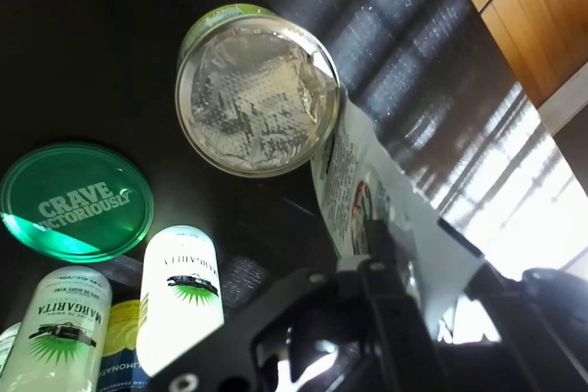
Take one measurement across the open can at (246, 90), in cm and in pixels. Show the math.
Physical size ≈ 8.9 cm
Opposite edges: (176, 85), (340, 98)
Apparent size = √((340 − 176)² + (98 − 85)²) = 165 px
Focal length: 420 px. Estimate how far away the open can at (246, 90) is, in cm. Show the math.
Depth = focal length × physical size / apparent size = 420 × 8.9 / 165 = 22.7 cm
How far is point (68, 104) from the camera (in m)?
0.26
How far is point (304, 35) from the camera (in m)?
0.23
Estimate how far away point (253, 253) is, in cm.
35.6
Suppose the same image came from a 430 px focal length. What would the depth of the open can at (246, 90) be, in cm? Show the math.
Depth = focal length × physical size / apparent size = 430 × 8.9 / 165 = 23.2 cm
